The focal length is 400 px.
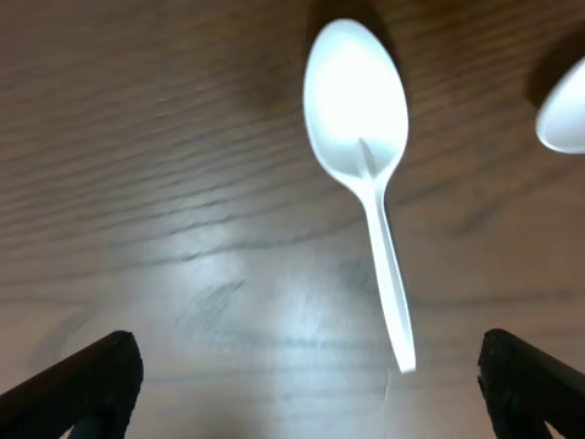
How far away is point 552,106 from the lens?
13.9 centimetres

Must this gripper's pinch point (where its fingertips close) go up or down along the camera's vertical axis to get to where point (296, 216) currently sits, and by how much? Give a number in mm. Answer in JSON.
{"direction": "up", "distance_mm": 36}

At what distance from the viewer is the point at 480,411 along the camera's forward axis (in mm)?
215

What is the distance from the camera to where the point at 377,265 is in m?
0.18

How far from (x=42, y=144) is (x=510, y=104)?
18.9 centimetres

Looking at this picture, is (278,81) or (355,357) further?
(355,357)

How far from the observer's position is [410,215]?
6.74 inches

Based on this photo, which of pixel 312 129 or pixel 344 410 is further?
pixel 344 410

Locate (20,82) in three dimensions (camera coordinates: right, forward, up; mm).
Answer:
(-106, 155, 53)

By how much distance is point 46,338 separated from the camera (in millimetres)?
203

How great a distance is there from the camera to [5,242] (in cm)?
18.2

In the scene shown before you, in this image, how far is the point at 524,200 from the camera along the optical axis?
16.7 centimetres

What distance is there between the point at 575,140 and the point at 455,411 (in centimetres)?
15.4

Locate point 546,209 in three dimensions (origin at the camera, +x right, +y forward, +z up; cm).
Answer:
(11.1, 16.8, 0.5)

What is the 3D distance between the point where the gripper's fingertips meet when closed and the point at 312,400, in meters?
0.14

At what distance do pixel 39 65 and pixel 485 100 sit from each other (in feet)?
0.57

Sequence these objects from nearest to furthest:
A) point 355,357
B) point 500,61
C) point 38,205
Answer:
point 500,61 → point 38,205 → point 355,357

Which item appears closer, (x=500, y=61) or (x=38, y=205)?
(x=500, y=61)

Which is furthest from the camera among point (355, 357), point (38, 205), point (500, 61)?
point (355, 357)

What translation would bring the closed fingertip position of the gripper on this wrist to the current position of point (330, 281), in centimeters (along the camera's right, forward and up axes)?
(1.6, 9.0, 0.6)

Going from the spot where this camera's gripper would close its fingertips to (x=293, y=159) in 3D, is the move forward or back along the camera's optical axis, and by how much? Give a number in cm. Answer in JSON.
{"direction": "forward", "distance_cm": 6.8}

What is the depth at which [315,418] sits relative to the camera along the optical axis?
220 mm

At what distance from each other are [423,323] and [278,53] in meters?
0.14

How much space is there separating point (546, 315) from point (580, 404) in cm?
15.2

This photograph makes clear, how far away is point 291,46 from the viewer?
0.15 meters

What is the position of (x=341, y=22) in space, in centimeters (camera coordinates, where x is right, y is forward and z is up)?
(1.7, 13.1, 6.6)

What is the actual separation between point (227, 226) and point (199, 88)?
0.192ft
